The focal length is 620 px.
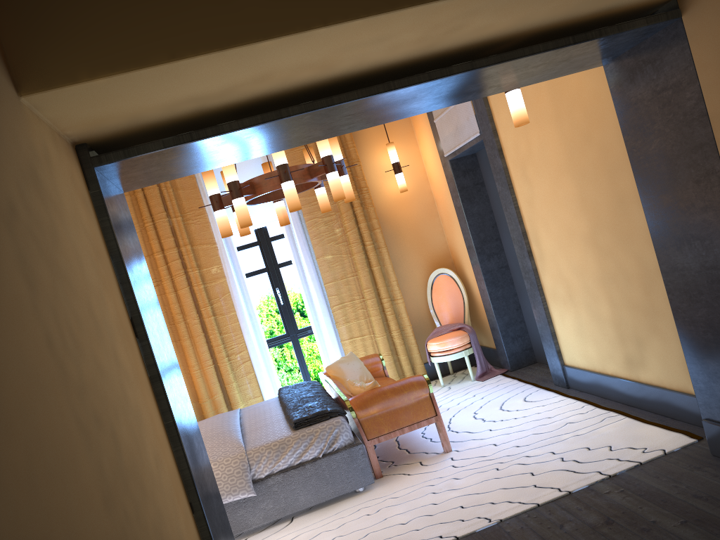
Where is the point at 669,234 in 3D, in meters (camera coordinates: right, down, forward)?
(1.54, -0.24, 3.11)

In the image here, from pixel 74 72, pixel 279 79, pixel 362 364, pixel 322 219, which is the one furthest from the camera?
pixel 322 219

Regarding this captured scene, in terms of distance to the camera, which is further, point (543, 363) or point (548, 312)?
point (543, 363)

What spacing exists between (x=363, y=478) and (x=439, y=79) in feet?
8.98

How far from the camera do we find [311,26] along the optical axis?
1774 millimetres

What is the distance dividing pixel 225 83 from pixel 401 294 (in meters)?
4.91

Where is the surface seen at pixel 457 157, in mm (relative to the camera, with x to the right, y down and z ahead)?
(931, -1204, 5957)

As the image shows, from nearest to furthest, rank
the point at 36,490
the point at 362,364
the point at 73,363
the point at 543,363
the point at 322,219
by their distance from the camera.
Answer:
1. the point at 36,490
2. the point at 73,363
3. the point at 362,364
4. the point at 543,363
5. the point at 322,219

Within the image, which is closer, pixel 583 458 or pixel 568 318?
pixel 583 458

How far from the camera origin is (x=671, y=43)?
2.72 metres

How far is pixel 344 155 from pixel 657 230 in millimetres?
3842

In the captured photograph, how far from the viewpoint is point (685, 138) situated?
2813mm

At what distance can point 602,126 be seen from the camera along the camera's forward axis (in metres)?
3.70

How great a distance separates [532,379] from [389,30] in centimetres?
432

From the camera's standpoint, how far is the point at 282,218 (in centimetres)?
509

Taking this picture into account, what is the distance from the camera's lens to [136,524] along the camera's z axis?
4.84 ft

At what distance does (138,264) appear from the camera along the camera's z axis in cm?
250

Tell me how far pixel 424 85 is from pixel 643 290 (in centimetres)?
217

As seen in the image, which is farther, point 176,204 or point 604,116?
point 176,204

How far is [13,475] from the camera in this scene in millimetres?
916

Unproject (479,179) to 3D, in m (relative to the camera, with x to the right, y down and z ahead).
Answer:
(1.17, -1.01, 6.10)

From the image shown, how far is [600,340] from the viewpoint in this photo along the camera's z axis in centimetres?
446

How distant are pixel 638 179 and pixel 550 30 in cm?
104
